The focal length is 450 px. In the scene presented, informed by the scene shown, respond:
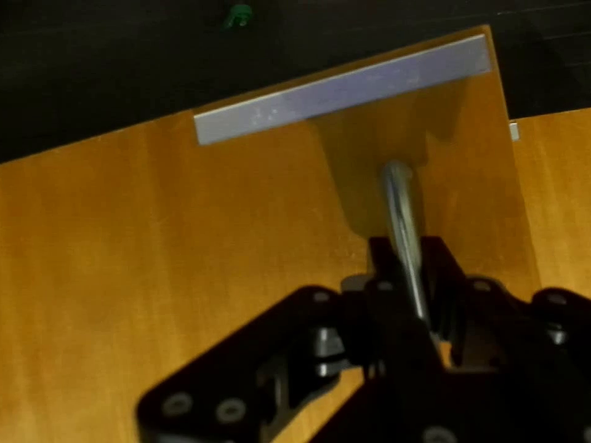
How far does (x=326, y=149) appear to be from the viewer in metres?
0.176

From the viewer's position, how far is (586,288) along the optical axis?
34.4cm

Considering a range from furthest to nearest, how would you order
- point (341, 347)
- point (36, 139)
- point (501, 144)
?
point (36, 139)
point (501, 144)
point (341, 347)

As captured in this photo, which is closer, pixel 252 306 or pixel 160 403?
pixel 160 403

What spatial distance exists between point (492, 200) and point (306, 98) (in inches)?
3.21

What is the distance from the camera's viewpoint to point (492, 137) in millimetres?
167

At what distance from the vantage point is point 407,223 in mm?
154

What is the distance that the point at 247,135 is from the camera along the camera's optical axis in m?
0.180

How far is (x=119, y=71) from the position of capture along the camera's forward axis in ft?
2.148

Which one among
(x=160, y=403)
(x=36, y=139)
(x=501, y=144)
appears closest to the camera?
(x=160, y=403)

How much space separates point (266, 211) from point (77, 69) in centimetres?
58.7

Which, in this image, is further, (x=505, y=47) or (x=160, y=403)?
(x=505, y=47)

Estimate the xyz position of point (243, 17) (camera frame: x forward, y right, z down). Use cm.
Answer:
(66.2, -7.5, -29.6)

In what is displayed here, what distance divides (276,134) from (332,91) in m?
0.027

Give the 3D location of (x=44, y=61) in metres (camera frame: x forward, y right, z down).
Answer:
(0.644, -0.343, -0.220)

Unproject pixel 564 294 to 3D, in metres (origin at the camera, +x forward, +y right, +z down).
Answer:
(0.118, 0.073, 0.020)

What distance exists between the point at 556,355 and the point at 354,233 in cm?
9.6

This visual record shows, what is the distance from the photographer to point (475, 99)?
16.6 cm

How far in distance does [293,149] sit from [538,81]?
2.312 feet

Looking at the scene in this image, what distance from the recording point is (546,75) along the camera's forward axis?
72.1 centimetres

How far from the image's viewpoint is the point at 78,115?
2.116 ft

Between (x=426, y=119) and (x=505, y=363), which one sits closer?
(x=505, y=363)

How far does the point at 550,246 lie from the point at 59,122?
621 mm
